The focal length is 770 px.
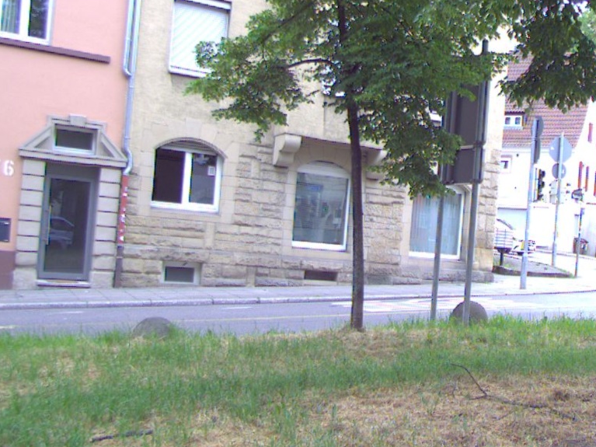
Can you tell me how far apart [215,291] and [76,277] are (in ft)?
10.5

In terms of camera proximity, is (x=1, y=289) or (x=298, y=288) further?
(x=298, y=288)

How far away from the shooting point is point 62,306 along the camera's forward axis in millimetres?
14057

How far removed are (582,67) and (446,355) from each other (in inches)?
98.7

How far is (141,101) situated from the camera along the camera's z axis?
17.7 meters

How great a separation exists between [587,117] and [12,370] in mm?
47228

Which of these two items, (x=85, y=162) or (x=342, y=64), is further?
(x=85, y=162)

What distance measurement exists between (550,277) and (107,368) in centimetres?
1748

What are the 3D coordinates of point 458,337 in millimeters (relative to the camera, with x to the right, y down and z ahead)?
(1679, 1153, 7832)

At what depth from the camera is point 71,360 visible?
6358 millimetres

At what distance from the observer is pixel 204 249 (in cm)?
1823

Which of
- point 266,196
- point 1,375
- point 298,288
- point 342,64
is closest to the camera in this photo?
point 1,375

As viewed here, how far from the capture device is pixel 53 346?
7454 mm

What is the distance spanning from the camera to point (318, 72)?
8122 millimetres

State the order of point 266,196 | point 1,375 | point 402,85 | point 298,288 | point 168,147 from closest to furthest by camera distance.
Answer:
point 1,375 → point 402,85 → point 298,288 → point 266,196 → point 168,147

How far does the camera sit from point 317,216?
1994 centimetres

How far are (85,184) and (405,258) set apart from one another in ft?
26.4

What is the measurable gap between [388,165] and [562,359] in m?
3.22

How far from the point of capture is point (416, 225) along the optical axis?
828 inches

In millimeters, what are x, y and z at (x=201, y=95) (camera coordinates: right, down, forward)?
(-1014, -1342, 8635)

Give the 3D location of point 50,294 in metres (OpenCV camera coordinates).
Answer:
(-4.57, 1.29, 15.25)

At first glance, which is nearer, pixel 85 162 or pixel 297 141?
pixel 85 162

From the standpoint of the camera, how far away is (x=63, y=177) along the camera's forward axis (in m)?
17.5
